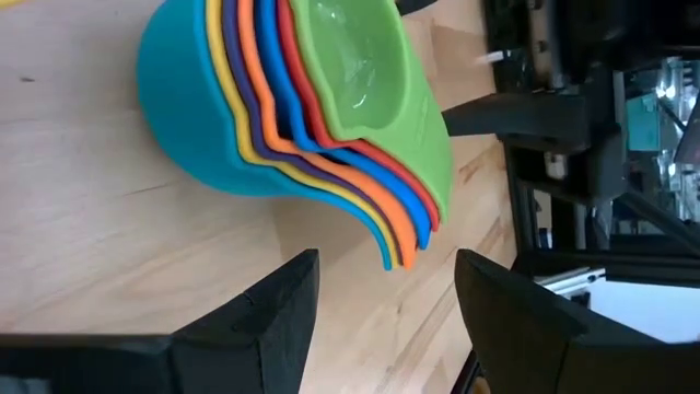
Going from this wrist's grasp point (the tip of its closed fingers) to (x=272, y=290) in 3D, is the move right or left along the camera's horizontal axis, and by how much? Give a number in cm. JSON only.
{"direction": "left", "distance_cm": 2.7}

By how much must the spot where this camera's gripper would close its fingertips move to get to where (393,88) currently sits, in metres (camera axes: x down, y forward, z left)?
(-0.057, 0.010, -0.003)

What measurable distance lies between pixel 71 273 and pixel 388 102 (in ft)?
0.359

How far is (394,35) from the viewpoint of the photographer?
11.8cm

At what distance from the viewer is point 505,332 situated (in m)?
0.076

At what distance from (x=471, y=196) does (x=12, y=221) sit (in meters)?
0.373

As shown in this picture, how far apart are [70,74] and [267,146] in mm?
68

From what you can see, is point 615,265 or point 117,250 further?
point 615,265

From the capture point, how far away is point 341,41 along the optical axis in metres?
0.112

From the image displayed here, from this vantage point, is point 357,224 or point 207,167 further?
point 357,224

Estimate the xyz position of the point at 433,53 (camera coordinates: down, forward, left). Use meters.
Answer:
(-0.135, 0.322, -0.074)

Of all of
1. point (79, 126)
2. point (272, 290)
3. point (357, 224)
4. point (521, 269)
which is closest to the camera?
point (272, 290)

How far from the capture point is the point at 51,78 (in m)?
0.100

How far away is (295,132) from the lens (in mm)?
88

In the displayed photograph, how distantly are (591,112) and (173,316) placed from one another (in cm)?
19.9

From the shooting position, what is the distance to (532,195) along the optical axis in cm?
56.2

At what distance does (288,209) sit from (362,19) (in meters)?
0.093

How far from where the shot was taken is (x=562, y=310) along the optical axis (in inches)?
2.64

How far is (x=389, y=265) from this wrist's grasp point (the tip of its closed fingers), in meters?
0.050

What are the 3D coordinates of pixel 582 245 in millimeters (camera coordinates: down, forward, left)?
(95, 753, -492)

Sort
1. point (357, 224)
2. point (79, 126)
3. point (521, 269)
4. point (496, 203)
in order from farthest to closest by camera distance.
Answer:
point (521, 269), point (496, 203), point (357, 224), point (79, 126)

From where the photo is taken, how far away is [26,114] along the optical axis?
0.096m

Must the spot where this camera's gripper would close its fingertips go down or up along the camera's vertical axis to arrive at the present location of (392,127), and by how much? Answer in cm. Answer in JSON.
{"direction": "up", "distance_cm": 4.2}

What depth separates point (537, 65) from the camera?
6.89 inches

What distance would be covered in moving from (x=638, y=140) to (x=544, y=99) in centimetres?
96.5

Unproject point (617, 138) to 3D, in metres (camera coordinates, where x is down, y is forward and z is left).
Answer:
(-0.030, 0.166, -0.126)
